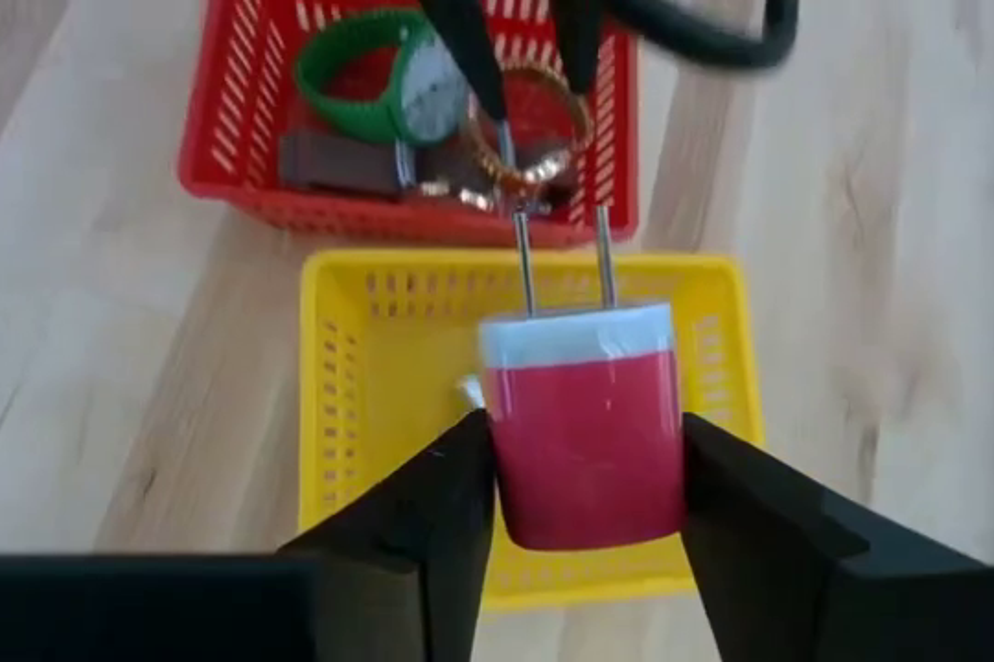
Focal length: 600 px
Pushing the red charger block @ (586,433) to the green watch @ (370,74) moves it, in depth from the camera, farther
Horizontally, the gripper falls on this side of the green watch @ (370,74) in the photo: right
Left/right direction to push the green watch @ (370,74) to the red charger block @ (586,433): right.
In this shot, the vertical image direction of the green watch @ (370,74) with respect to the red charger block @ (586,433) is up.
